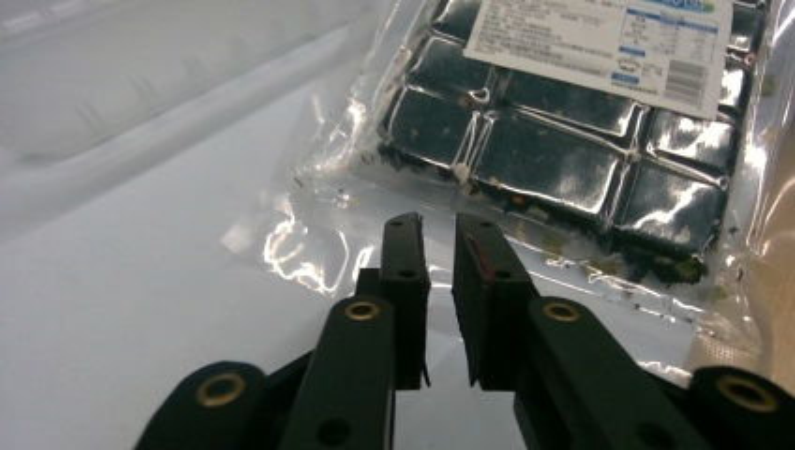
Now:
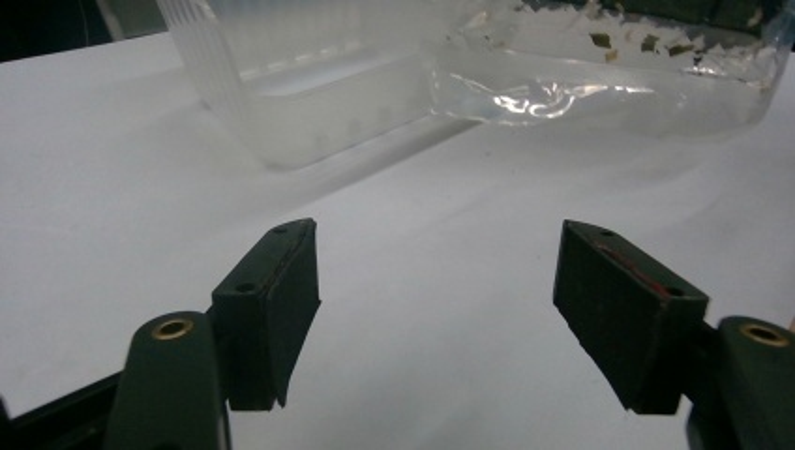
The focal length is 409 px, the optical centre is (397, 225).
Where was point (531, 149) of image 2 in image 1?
hidden
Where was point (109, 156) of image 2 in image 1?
out of view
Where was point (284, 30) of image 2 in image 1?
out of view
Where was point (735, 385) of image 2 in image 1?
on the gripper
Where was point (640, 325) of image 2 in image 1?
on the gripper
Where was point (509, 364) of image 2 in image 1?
hidden
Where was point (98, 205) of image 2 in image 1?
out of view
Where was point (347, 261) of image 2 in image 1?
[110, 295]
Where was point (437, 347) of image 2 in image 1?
hidden
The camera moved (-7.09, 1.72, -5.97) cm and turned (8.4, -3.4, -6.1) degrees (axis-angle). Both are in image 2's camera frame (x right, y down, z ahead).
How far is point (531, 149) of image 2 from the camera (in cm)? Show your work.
In image 1: hidden, so can't triangulate
Depth: about 28.0 cm
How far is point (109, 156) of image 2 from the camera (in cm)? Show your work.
In image 1: out of view, so can't triangulate
Depth: about 25.4 cm
